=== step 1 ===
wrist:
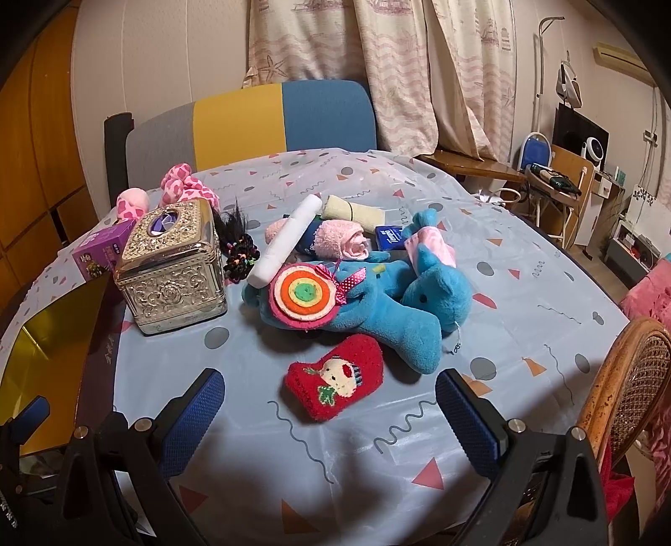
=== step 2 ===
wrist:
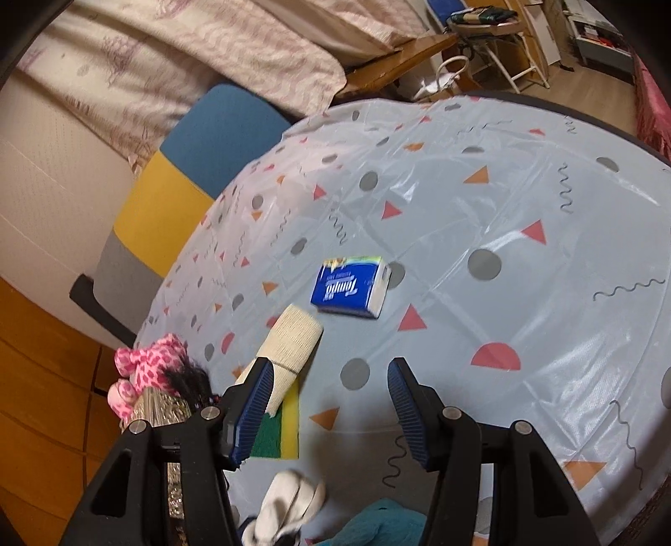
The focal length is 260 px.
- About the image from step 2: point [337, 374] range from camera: 24.0 cm.
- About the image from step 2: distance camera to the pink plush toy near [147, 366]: 35.5 cm.
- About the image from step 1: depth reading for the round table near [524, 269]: 35.1 cm.
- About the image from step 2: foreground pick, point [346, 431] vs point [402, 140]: Point [346, 431].
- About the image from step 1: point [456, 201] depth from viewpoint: 55.4 cm.
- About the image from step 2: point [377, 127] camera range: 42.7 cm.
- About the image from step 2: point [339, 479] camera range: 18.1 cm.
